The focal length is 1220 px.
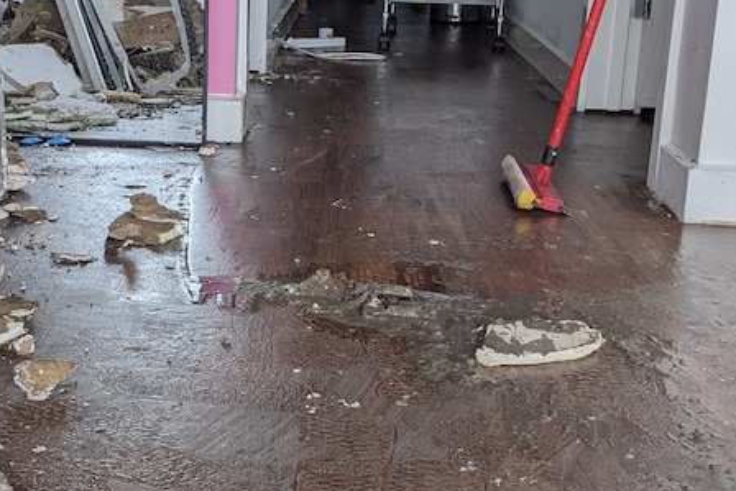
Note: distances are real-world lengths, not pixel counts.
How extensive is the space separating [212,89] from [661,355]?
200cm

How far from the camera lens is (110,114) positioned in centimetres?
379

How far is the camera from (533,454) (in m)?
1.78

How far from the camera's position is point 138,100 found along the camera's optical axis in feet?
12.5

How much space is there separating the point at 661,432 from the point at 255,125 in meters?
2.53

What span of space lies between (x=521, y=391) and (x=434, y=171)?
5.44ft

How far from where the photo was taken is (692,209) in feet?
10.3

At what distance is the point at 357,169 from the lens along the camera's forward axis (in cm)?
357

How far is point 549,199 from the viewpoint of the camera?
3213mm

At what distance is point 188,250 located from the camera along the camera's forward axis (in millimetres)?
2677

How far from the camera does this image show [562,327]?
223 cm

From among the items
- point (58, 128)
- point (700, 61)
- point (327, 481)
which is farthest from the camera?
point (58, 128)

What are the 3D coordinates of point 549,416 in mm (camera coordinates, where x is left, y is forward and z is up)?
(-277, 1911, -263)

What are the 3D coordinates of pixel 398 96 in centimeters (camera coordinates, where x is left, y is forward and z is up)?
(-12, 491, 60)

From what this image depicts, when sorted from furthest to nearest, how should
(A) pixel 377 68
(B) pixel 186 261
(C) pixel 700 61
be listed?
(A) pixel 377 68 > (C) pixel 700 61 > (B) pixel 186 261

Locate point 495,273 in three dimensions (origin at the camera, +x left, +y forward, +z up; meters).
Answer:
(-0.27, 2.64, -0.06)

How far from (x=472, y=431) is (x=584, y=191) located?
1.73 metres

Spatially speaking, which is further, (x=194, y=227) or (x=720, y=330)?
(x=194, y=227)

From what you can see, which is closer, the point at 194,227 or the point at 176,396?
the point at 176,396

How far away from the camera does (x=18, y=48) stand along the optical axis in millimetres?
3686

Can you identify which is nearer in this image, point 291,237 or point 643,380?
point 643,380

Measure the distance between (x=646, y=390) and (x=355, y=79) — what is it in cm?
341

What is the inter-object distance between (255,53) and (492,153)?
172 cm
